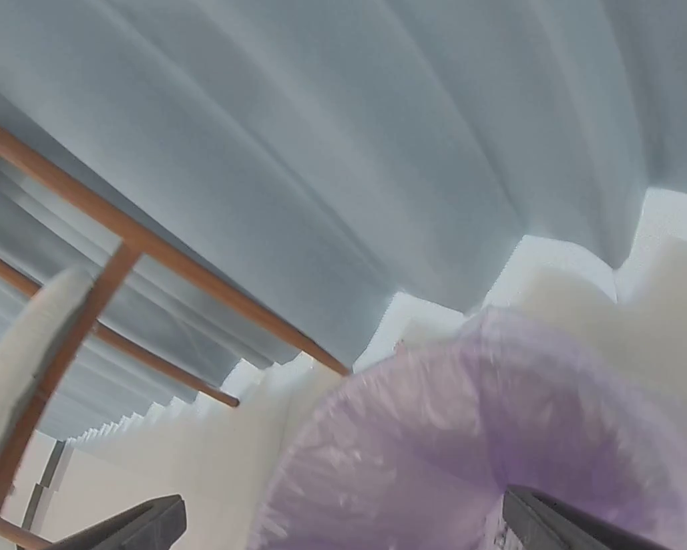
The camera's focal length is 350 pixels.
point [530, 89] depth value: 294 millimetres
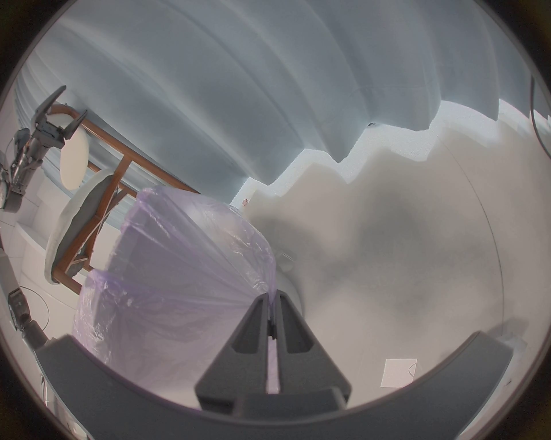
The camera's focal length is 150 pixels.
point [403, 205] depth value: 172 millimetres
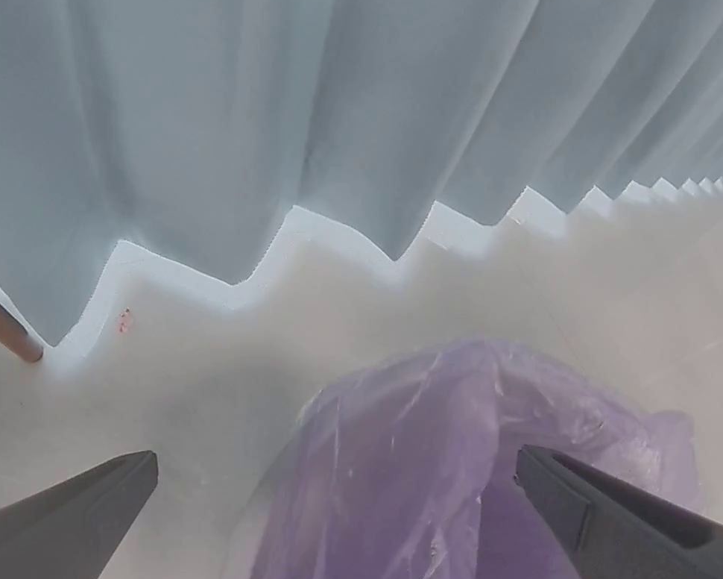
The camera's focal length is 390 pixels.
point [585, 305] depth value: 567 millimetres
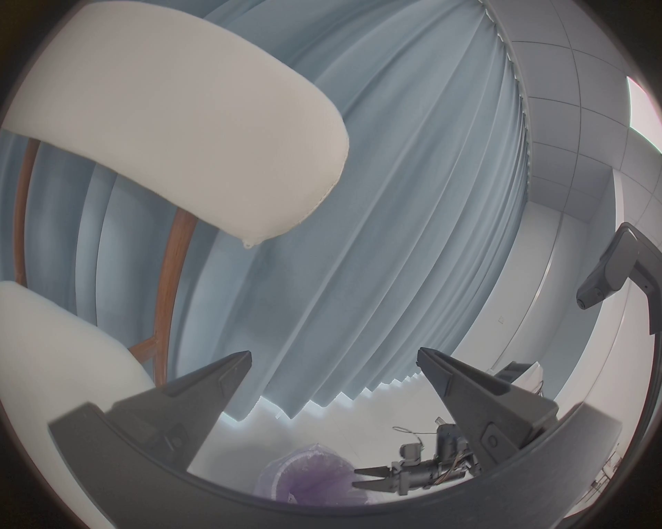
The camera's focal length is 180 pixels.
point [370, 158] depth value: 319 millimetres
